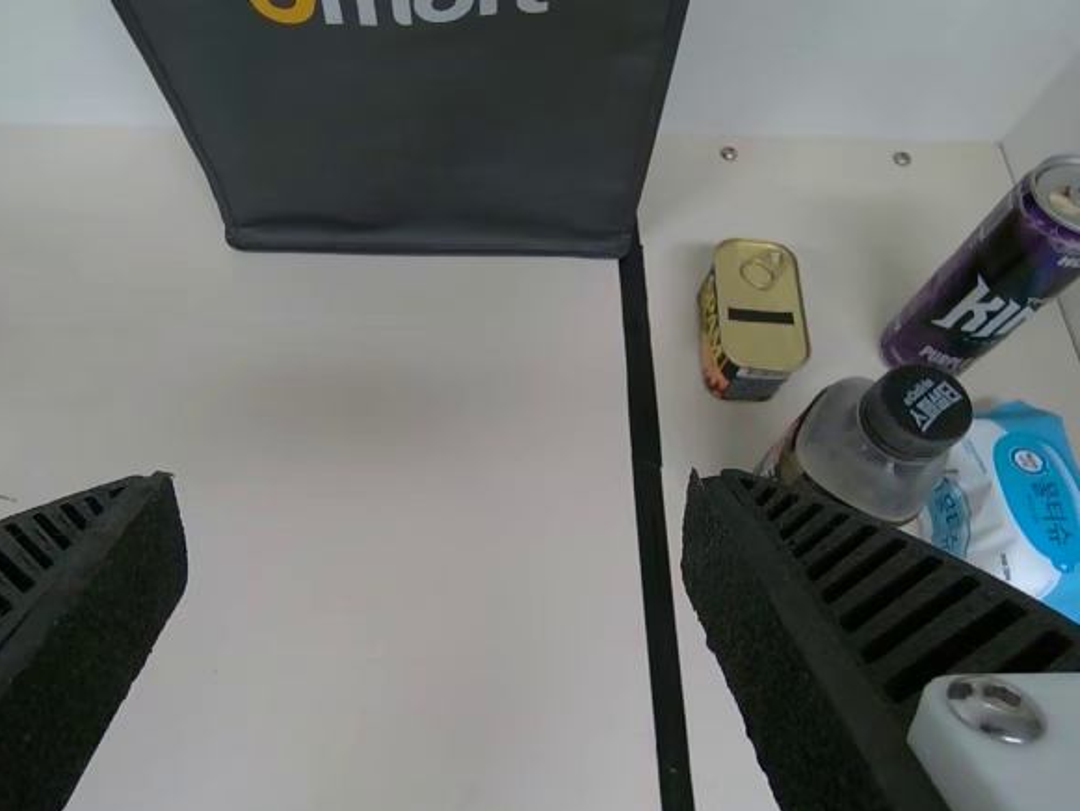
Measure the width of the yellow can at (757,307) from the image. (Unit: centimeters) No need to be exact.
7 cm
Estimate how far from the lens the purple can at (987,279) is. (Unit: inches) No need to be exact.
16 in
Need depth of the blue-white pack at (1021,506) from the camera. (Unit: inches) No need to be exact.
16 in
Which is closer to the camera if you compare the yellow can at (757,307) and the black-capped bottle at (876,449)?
the black-capped bottle
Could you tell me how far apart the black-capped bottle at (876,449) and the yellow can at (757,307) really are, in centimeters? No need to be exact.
18 cm
